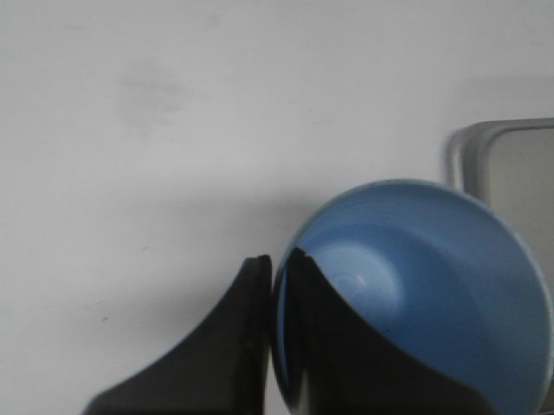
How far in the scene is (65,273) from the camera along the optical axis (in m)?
0.236

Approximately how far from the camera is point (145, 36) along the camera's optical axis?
0.822 feet

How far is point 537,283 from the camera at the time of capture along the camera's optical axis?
0.491 feet

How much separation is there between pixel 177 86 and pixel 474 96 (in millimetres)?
193

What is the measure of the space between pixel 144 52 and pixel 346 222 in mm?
160

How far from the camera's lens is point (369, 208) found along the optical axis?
16.9 centimetres

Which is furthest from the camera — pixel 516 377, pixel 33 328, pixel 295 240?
pixel 33 328

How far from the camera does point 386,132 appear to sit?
0.272m

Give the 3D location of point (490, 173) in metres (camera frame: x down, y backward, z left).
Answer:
(-0.008, -0.241, -0.120)

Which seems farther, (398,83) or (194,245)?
(398,83)

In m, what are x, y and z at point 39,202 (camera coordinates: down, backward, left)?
(0.008, -0.236, 0.132)

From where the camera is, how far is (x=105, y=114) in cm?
24.5

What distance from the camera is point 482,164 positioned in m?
0.242

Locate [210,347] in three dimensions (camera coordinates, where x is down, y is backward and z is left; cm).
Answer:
(2.8, -7.4, 1.2)

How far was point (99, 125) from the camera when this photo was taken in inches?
9.60

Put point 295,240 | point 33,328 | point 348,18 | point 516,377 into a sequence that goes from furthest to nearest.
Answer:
1. point 348,18
2. point 33,328
3. point 295,240
4. point 516,377

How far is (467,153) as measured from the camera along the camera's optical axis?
256 millimetres

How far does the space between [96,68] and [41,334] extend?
0.493 ft

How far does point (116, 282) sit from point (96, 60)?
0.127 meters

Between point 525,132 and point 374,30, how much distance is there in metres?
0.110

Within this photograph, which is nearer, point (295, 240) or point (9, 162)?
point (295, 240)

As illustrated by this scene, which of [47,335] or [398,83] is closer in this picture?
[47,335]

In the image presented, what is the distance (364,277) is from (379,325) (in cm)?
2.1
